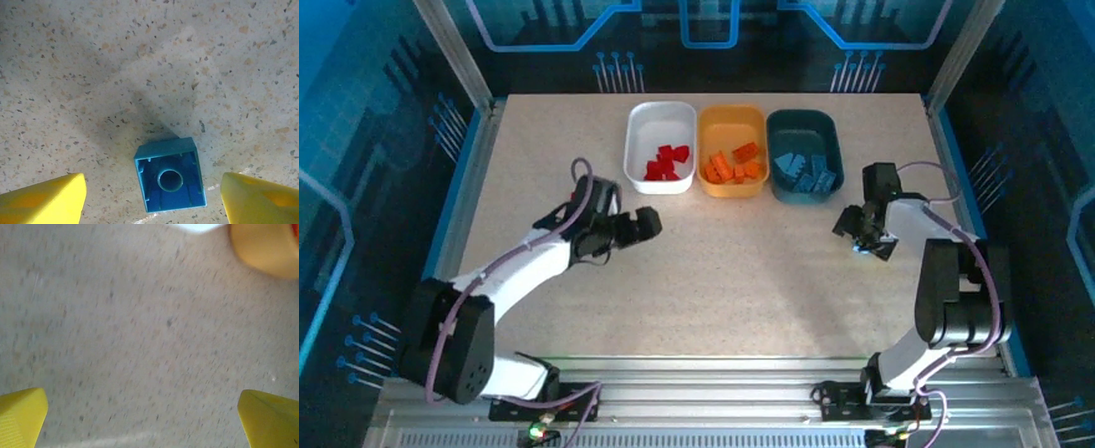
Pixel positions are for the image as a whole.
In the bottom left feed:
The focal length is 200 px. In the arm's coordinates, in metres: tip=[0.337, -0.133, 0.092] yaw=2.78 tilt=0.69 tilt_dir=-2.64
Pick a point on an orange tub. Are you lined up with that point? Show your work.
Orange tub: at (266, 246)
Where the gripper would land if lowered straight down: (98, 371)
Error right in the picture ≈ 0.157 m
Error up in the picture ≈ 0.120 m
Picture right, in the arm's axes = (cos(yaw), sin(yaw)) = (cos(2.78), sin(2.78)) = (-0.935, 0.354)
Picture up, in the arm's axes = (-sin(yaw), cos(yaw)) = (-0.354, -0.935)
Move = error right × picture right + error up × picture up = 0.157 × (-0.935, 0.354) + 0.120 × (-0.354, -0.935) = (-0.189, -0.057) m
Target = tip + move = (0.337, -0.133) + (-0.189, -0.057) = (0.148, -0.190) m
Distance to move = √((-0.189)² + (-0.057)²) = 0.197 m
Lined up (within 0.02 m)? 0.197 ≥ 0.02, so no
